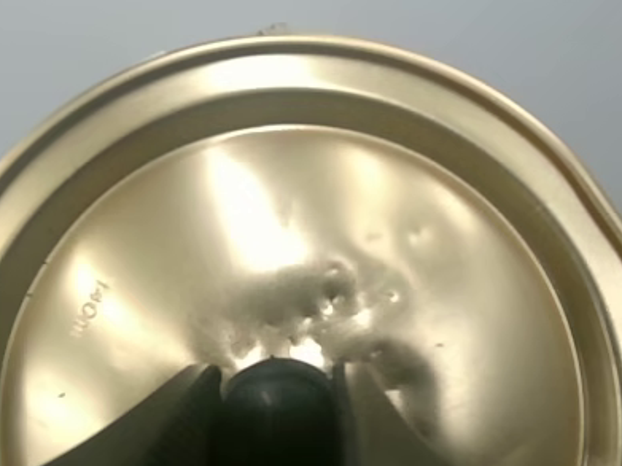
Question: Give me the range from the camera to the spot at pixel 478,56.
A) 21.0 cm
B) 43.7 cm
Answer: B

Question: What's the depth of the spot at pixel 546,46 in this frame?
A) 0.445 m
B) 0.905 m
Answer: A

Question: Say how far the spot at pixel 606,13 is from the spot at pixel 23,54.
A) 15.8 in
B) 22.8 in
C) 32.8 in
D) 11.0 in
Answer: A

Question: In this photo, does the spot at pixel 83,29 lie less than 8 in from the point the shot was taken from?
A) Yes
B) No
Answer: B

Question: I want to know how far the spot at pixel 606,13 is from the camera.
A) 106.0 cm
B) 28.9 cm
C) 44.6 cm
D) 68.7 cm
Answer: C

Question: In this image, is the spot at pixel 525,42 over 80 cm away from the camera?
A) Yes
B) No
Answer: B

